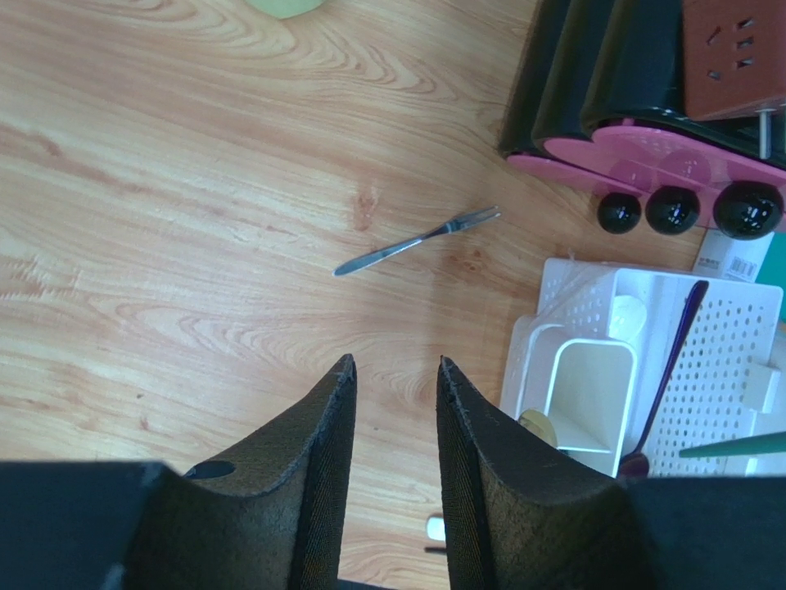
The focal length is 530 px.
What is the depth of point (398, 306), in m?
0.403
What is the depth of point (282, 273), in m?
0.386
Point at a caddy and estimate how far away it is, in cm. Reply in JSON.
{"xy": [729, 356], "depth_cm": 35.7}
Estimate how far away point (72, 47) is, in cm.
34.3
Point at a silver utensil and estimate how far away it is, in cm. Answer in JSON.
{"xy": [417, 240], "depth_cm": 39.6}
